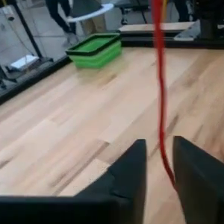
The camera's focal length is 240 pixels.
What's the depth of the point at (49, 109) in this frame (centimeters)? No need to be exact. 50 cm.
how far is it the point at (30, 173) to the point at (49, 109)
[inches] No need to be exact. 7 in.
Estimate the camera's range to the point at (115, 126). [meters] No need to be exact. 0.39 m.
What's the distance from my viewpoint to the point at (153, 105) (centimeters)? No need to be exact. 40 cm.
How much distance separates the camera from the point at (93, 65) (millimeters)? 606 mm.
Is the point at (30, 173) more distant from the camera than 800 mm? No.
